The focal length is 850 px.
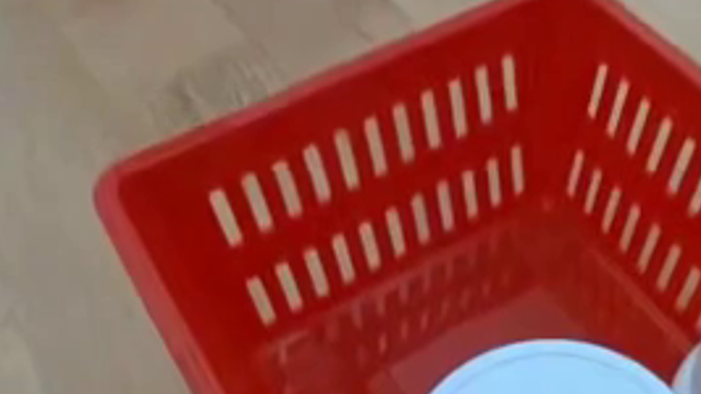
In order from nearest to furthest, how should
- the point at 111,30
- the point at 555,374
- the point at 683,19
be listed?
the point at 555,374
the point at 683,19
the point at 111,30

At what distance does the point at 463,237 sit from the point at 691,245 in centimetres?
5.6

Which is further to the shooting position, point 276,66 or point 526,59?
point 276,66

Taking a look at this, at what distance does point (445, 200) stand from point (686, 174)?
57 millimetres

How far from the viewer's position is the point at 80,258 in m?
0.231

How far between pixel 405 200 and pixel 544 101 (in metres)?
0.041

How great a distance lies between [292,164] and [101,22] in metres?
0.143

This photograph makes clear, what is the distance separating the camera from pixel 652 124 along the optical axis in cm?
18.0

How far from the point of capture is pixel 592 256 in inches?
8.12

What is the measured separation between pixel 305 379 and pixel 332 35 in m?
0.125

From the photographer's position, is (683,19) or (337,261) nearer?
(337,261)

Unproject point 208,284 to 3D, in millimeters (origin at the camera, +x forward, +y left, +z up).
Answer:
(183, 29, -19)

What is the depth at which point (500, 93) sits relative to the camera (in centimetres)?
19.6

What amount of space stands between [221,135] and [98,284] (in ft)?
0.246

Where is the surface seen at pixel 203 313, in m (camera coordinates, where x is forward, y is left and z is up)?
(0.168, 0.028, -0.023)

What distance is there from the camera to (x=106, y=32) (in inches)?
11.51

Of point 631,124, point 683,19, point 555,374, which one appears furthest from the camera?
point 683,19

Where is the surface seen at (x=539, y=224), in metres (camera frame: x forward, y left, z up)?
(0.214, -0.048, -0.007)

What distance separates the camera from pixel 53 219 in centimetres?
24.1

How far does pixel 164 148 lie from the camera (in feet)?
0.553

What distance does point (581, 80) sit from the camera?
0.632 feet

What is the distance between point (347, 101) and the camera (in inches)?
7.06
